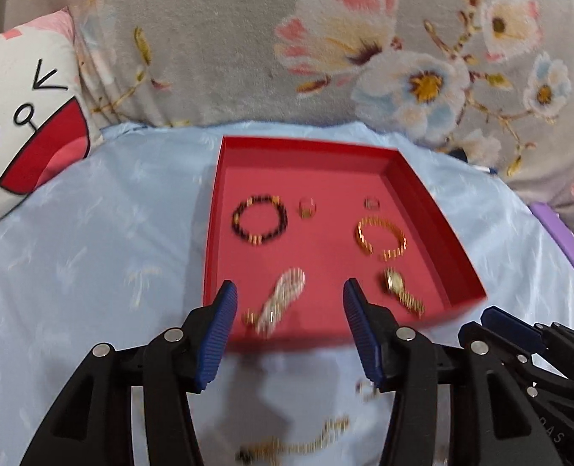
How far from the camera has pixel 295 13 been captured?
0.268 meters

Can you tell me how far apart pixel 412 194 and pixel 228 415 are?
0.311m

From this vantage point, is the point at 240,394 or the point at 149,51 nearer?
the point at 240,394

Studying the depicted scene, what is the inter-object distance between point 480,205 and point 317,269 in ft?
1.066

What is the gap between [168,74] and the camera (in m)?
0.336

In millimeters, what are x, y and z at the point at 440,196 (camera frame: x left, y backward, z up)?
(-237, -349, 53)

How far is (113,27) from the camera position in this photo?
24.9cm

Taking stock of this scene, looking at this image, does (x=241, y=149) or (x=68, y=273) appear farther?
(x=241, y=149)

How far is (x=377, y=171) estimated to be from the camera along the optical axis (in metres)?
0.360

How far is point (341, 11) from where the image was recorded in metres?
0.260

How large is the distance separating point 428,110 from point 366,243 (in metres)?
0.315

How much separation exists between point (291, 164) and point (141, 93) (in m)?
0.305

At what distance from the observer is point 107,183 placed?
27.7 cm

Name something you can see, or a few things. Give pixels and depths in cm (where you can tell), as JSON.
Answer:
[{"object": "folded pearl strand", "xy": [281, 299]}, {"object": "gold link bangle", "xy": [382, 237]}, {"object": "thin silver ring", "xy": [371, 203]}, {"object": "pale blue satin bedspread", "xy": [76, 263], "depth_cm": 20.1}, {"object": "gold wristwatch", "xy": [401, 289], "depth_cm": 23.1}, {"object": "dark beaded bracelet", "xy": [260, 219]}]

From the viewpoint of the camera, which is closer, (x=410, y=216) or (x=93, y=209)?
(x=93, y=209)

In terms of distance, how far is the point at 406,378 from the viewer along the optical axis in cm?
5.7

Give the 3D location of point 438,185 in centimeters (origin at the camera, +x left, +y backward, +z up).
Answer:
(-24.2, -35.9, 7.2)

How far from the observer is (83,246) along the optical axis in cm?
21.8
